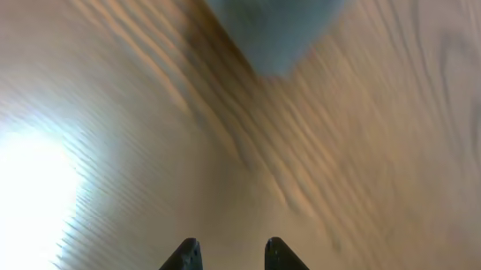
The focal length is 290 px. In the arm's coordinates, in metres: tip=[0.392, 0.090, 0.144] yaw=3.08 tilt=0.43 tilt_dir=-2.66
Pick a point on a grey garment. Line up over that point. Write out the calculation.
Grey garment: at (273, 21)
Going straight down, the gripper lands at: (163, 148)
Offset right in the image ≈ 0.096 m
Offset up in the image ≈ 0.104 m
Image right, in the arm's axes = (cos(yaw), sin(yaw)) = (cos(3.08), sin(3.08)) = (-0.998, 0.062)
Image up, in the arm's axes = (-sin(yaw), cos(yaw)) = (-0.062, -0.998)
Move = offset right × image right + offset up × image up = 0.096 × (-0.998, 0.062) + 0.104 × (-0.062, -0.998) = (-0.102, -0.098) m
New position = tip + move = (0.392, 0.090) + (-0.102, -0.098) = (0.290, -0.008) m
Length of the move = √((-0.102)² + (-0.098)²) = 0.141 m
Lined up before moving (within 0.02 m)? 0.141 ≥ 0.02, so no
